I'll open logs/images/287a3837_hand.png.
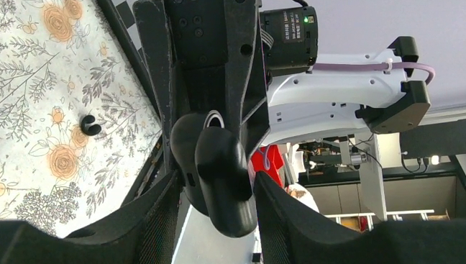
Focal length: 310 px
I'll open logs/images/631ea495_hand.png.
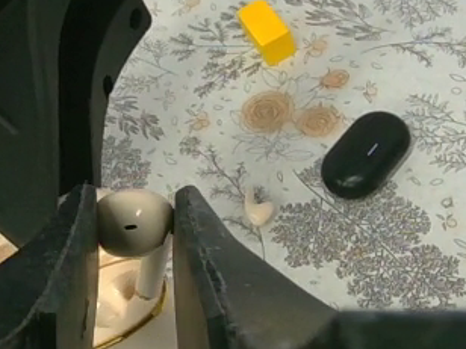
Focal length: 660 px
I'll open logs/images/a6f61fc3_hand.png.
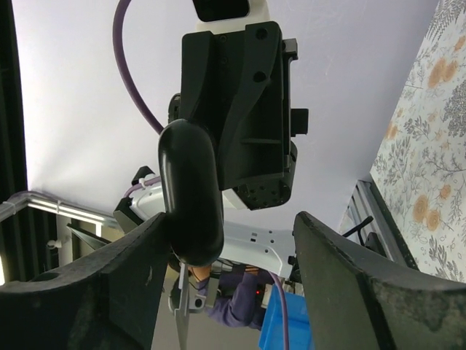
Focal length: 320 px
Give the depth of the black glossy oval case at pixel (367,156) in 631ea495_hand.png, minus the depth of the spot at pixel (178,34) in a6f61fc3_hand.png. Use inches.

-10.8

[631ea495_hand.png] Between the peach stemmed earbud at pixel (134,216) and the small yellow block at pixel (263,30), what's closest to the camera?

peach stemmed earbud

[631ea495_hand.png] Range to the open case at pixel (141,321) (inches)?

6.5

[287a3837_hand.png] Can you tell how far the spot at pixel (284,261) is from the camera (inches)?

3.1

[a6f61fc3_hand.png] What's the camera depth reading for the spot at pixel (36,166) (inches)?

36.4

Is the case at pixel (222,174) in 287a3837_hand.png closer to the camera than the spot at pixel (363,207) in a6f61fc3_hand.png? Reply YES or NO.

YES.

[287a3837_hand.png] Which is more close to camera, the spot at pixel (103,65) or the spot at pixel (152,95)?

spot at pixel (103,65)

